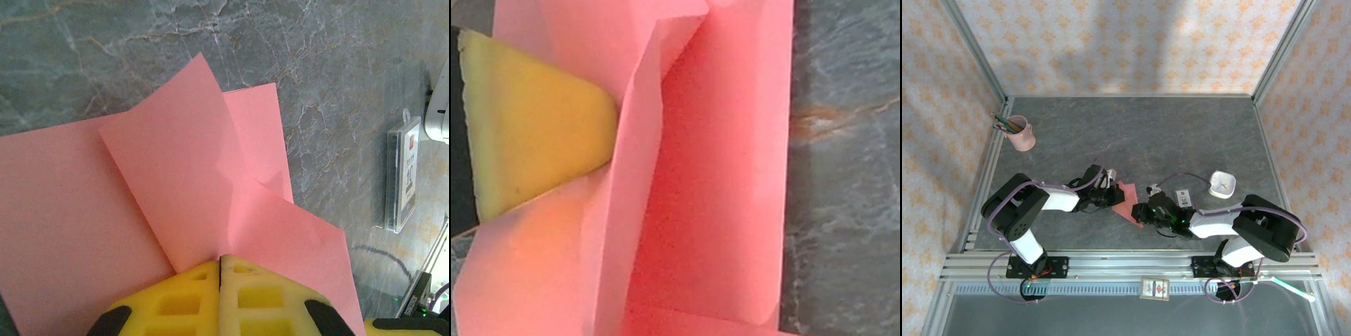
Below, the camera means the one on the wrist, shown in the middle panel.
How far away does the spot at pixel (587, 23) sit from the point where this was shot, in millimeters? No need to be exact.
It's 140 mm away.
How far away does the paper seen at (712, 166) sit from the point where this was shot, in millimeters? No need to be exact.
It's 112 mm away.
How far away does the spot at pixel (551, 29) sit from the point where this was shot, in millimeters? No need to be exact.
It's 149 mm away.
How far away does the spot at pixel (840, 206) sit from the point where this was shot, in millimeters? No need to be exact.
It's 100 mm away.
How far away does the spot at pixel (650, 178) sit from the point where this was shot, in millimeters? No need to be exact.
It's 111 mm away.
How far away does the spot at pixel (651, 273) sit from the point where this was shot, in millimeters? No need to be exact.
It's 116 mm away.
